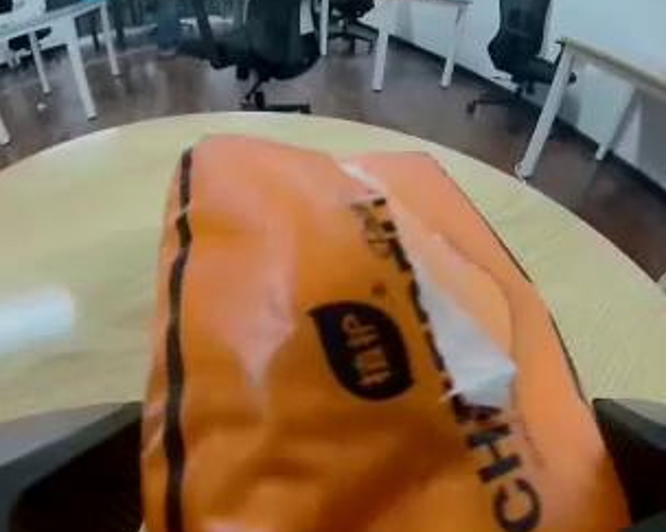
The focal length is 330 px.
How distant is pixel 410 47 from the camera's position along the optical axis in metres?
3.493

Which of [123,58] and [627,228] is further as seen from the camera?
[123,58]

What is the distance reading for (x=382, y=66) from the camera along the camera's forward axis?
2183 millimetres

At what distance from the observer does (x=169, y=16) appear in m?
3.759

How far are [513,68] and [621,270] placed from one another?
238.4 cm

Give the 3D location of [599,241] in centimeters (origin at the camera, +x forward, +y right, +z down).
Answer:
(17.3, 17.1, -1.4)

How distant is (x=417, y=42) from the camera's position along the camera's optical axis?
3.352 meters

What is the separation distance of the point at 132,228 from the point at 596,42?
2753mm

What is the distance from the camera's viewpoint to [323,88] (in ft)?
7.586

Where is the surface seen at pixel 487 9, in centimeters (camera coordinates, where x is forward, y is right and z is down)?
(225.1, 131.0, -229.5)

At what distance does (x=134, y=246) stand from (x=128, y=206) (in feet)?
0.128

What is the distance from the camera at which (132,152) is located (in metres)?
0.233

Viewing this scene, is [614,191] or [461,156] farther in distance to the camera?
[614,191]

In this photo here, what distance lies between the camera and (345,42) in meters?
3.556

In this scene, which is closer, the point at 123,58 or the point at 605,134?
the point at 605,134

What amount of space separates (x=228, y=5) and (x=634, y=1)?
17.195ft

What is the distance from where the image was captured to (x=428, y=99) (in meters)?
2.279

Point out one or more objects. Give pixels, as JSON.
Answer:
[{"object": "bag", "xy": [364, 454]}]
